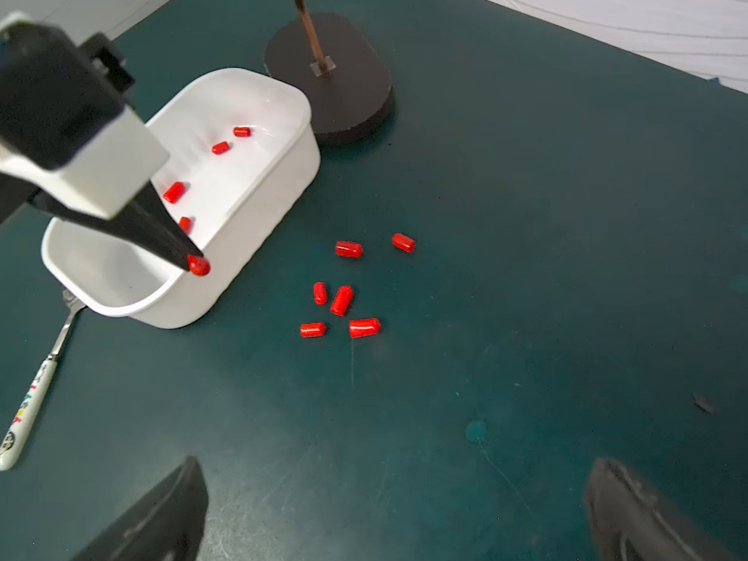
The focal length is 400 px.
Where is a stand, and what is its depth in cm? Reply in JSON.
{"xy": [335, 85], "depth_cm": 46.3}
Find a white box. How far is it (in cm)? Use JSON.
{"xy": [278, 190], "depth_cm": 37.3}
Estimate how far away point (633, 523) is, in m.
0.079
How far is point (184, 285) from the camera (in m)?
0.329
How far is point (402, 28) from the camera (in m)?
0.534
